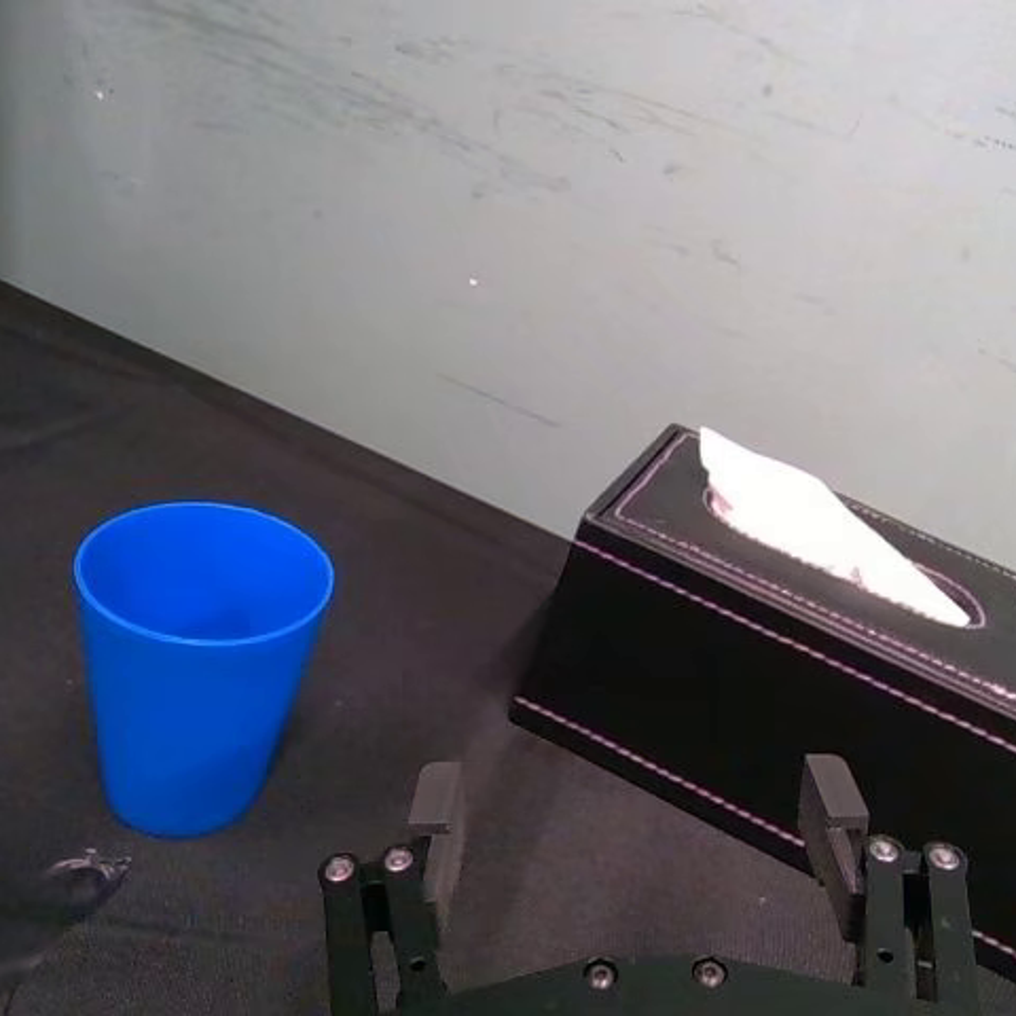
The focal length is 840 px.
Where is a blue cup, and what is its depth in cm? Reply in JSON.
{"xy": [202, 657], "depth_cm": 19.7}
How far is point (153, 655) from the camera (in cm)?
19.6
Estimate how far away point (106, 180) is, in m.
0.782
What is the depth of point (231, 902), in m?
0.229
